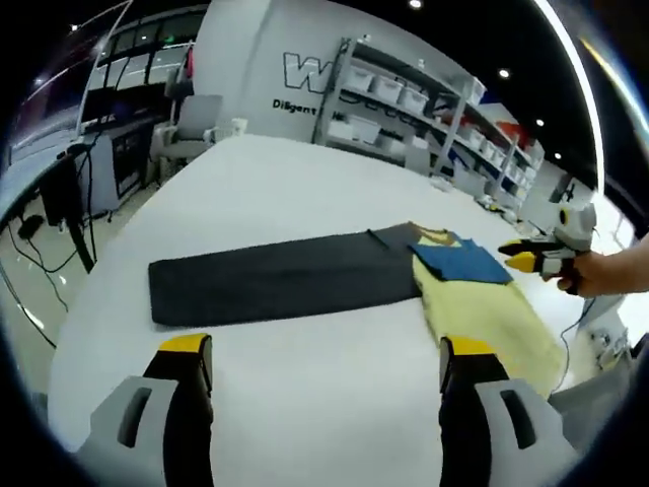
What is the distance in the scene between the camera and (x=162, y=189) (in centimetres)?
30.6

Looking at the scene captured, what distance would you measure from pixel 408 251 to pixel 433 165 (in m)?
2.797

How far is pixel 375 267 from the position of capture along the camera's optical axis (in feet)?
0.940

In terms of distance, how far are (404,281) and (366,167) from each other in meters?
0.654

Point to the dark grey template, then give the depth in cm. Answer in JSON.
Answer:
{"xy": [274, 280], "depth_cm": 22.1}

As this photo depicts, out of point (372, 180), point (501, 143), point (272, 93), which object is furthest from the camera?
point (501, 143)

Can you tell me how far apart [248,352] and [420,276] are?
24.7 cm

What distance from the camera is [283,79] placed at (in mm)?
1943

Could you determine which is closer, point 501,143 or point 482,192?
point 482,192

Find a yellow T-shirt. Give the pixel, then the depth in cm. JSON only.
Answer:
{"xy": [492, 320], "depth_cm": 25.0}

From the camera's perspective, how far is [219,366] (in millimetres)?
129

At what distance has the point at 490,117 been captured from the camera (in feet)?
8.593

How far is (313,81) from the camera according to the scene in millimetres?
2036

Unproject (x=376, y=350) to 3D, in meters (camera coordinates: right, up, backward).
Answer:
(0.045, -0.101, -0.181)

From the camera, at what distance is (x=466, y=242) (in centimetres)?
46.7

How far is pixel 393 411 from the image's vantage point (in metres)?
0.130

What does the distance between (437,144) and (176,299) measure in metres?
3.515

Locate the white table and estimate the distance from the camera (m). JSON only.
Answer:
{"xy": [305, 183], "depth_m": 0.484}

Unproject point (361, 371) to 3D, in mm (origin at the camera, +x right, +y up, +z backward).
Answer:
(28, -110, -159)

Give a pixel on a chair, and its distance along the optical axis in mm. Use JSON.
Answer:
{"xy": [194, 127], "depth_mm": 1576}

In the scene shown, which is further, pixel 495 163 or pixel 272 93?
pixel 495 163
